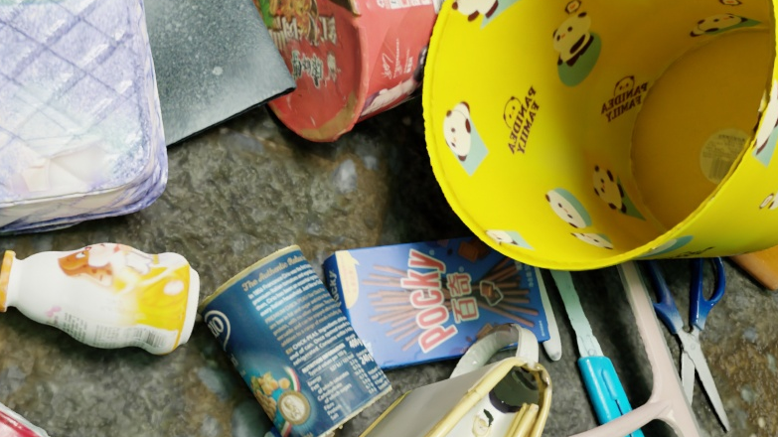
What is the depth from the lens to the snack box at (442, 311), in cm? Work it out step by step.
Opposite edges: (342, 308), (548, 296)
Real size across the line of sight ≈ 14.8 cm
Size in the image = √((548 - 342)² + (308 - 296)²) = 206 px
Focal length ≈ 910 px
Depth = focal length · real size / size in the image = 910 · 14.8 / 206 = 65.4 cm
